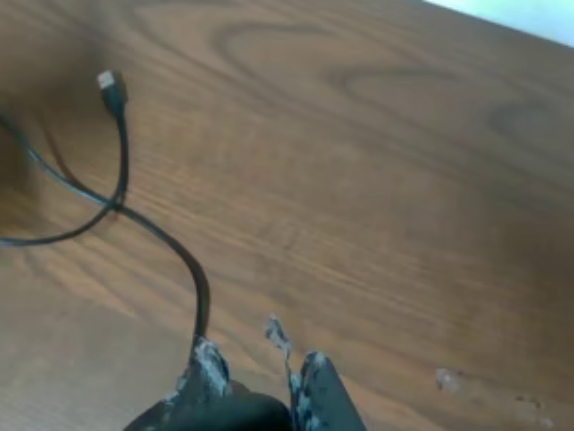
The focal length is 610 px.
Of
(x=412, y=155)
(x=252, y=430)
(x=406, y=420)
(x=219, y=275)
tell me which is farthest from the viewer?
(x=412, y=155)

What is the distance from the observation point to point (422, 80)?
1.706 feet

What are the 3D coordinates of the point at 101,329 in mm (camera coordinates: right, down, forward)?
(-134, 82, 437)

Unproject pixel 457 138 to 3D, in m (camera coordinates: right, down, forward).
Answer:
(0.137, -0.062, 0.501)

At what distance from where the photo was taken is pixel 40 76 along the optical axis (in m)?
0.51

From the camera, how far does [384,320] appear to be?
447 millimetres

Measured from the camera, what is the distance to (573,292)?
46.0 cm

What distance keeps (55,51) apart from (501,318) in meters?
0.42

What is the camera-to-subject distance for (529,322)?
0.45m

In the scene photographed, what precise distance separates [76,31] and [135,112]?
0.10m

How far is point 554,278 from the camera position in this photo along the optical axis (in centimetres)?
46.3

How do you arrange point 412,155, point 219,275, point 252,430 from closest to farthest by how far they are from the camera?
point 252,430 → point 219,275 → point 412,155

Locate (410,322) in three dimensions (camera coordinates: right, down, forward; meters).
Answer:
(0.088, 0.076, 0.448)

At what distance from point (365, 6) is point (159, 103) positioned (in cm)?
20.3

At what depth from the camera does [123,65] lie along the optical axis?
51.6 centimetres

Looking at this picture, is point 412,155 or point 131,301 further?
point 412,155

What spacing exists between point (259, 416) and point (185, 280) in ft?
1.25

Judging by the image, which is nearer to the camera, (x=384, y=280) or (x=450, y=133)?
(x=384, y=280)

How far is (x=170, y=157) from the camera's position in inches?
19.16

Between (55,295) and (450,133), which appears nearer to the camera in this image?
(55,295)

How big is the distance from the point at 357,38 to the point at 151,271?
26.6 centimetres

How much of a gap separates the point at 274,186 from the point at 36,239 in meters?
0.19

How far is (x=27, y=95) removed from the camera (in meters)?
0.50
